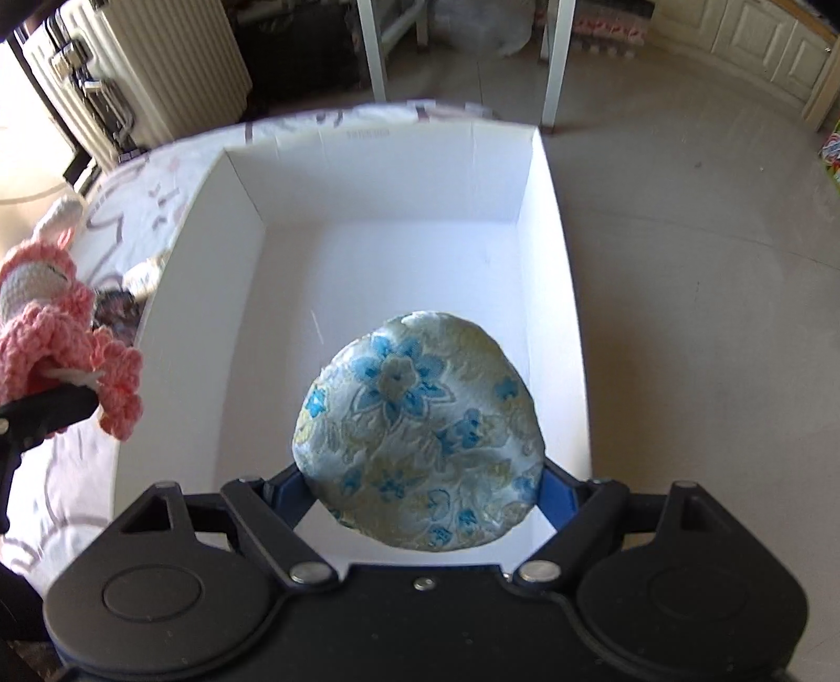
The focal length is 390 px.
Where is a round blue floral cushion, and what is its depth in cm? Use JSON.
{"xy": [418, 439], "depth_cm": 11.2}
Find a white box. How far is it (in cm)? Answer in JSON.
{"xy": [322, 235], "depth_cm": 35.6}
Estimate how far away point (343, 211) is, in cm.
34.4
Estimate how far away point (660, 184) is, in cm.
59.0
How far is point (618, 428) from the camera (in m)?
0.44
